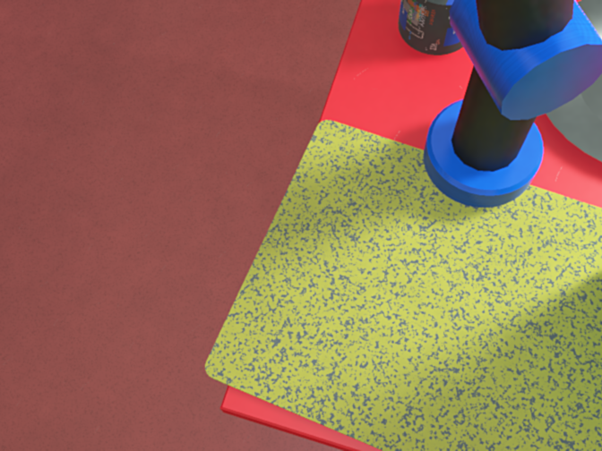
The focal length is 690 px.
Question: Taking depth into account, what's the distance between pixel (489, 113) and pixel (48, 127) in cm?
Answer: 115.4 centimetres

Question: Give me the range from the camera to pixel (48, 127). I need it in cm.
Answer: 148.6 centimetres

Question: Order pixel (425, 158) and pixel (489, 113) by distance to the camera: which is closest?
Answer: pixel (489, 113)

